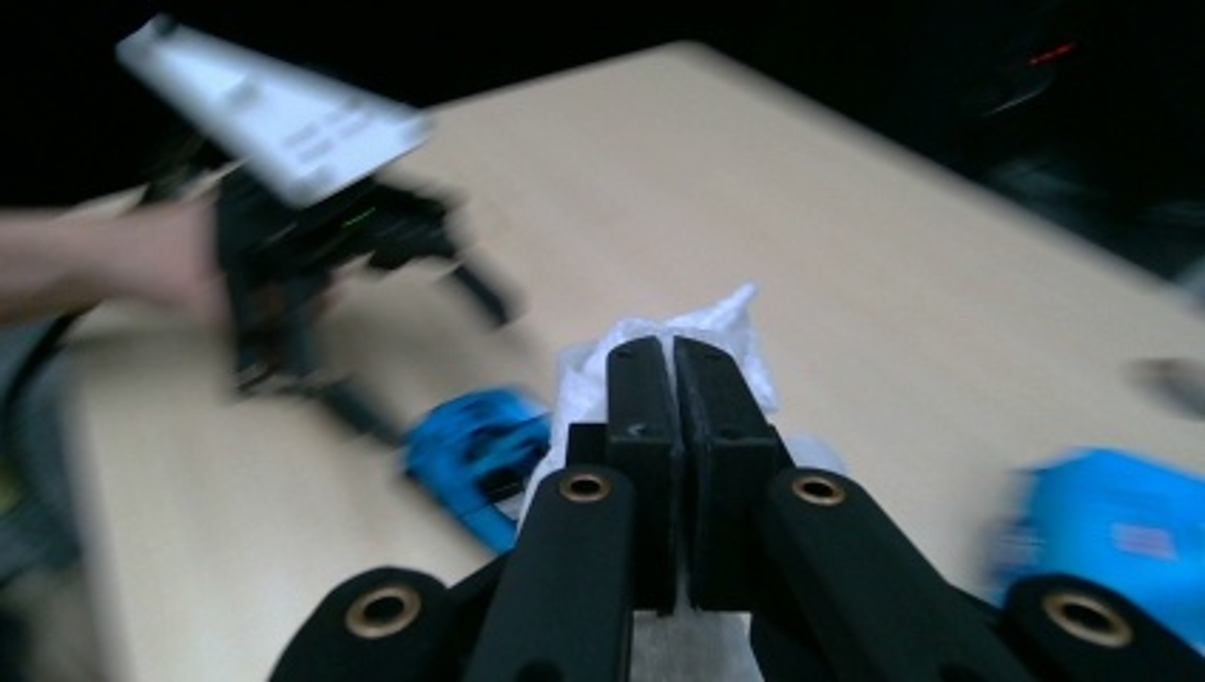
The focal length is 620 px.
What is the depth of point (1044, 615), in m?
0.054
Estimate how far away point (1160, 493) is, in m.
0.224
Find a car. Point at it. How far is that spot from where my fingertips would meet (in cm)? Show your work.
Where the fingertips would meet: pixel (650, 388), depth: about 11.2 cm
Car: pixel (476, 450), depth: about 28.1 cm
Forward = object depth - fingertip depth = 28.1 - 11.2 = 16.9 cm
Right of the fingertips: about -6.6 cm
Down from the fingertips: about 4.1 cm
Distance = sqrt(forward^2 + right^2 + down^2) = sqrt(16.9^2 + (-6.6)^2 + 4.1^2) = 18.6 cm
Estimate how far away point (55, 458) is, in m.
0.324
